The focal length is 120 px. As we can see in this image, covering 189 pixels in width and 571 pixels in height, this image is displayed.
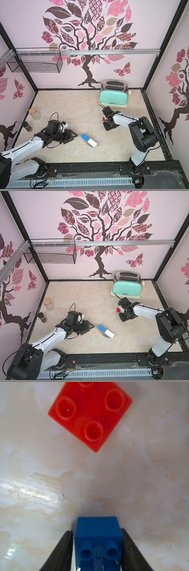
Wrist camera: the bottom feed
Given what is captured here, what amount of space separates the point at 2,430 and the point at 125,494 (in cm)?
9.6

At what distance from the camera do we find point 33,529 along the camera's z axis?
101 mm

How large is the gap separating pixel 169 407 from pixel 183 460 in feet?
0.121

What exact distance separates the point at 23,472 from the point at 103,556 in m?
0.078

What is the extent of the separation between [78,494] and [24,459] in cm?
4.5

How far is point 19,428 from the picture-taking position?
8.0cm

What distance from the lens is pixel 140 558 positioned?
0.070 m

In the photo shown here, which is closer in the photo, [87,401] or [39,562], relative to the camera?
[87,401]

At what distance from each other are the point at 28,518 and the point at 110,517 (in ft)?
0.214

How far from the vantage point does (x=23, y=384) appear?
2.88 inches

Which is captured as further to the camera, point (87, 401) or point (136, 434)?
point (136, 434)

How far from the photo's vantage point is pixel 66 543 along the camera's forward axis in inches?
3.29

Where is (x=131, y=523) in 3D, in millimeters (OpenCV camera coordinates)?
(30, 35, 101)

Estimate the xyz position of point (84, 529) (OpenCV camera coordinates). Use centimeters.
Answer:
(-0.7, 3.4, 8.5)

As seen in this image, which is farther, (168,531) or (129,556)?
(168,531)

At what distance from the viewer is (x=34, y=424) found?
0.079m

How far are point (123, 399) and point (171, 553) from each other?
12.5 centimetres

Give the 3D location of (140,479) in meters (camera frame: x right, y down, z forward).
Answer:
(0.035, 0.002, 0.091)

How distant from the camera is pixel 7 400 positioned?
7.5cm

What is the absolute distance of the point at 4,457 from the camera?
0.085 m

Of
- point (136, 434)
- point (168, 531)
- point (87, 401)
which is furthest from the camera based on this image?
point (168, 531)

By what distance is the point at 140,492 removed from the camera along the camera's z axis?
0.307 ft

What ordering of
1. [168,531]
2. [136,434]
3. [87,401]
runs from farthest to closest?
1. [168,531]
2. [136,434]
3. [87,401]
